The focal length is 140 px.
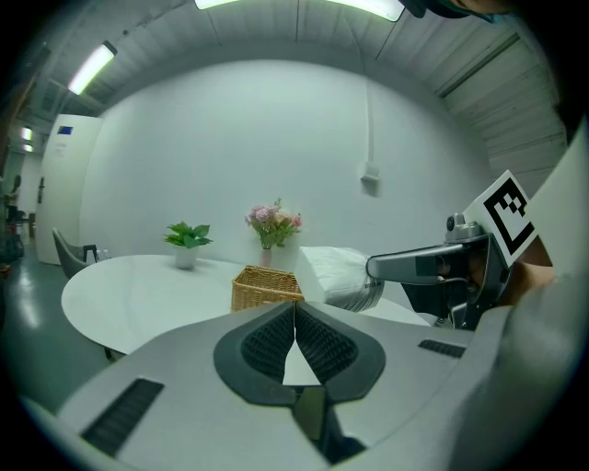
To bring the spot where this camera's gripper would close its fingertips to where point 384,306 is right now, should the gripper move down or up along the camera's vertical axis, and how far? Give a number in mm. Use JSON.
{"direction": "down", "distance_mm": 235}

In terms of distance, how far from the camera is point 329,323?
0.228ft

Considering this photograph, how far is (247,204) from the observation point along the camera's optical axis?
66.8cm

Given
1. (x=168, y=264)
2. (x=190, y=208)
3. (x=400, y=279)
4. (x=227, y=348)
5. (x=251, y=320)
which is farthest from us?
(x=190, y=208)

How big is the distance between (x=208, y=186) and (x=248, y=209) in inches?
10.36

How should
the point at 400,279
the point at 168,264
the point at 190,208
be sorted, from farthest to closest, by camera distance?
the point at 190,208
the point at 168,264
the point at 400,279

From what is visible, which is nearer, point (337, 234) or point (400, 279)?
point (400, 279)

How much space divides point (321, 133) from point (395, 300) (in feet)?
3.52

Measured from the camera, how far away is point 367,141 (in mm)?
672

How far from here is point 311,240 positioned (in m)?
0.69

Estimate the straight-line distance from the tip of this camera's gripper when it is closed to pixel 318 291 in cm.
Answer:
3.8

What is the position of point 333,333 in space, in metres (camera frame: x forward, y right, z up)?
(0.062, 0.021, -0.052)

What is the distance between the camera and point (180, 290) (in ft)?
1.11

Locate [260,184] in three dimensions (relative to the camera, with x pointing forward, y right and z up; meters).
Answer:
(0.665, -0.166, 0.252)

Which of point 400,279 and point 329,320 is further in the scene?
point 400,279

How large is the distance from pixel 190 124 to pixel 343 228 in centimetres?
113.8

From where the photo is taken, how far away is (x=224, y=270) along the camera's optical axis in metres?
0.56

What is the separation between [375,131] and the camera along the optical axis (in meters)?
0.67

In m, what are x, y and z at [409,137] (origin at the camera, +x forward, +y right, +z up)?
(0.680, 0.807, 0.677)

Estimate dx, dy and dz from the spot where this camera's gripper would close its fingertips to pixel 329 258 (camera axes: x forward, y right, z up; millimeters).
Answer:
(65, 38, 23)

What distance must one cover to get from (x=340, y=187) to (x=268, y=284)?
576 mm

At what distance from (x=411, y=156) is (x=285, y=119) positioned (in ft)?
2.76

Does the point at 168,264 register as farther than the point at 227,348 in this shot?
Yes

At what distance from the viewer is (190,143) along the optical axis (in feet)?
2.07

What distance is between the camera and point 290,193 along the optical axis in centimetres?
67.3

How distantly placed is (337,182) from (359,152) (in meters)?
0.24

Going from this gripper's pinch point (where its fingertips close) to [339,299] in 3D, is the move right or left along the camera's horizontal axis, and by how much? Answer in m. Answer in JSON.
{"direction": "right", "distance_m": 0.039}
